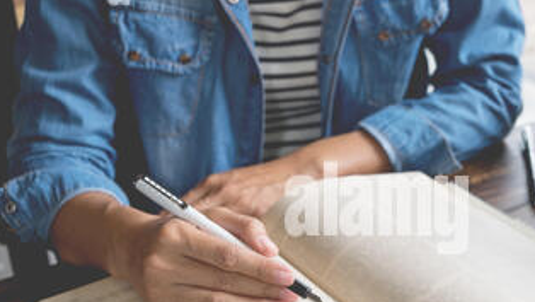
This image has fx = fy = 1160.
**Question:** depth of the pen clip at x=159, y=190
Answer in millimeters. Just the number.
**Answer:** 728

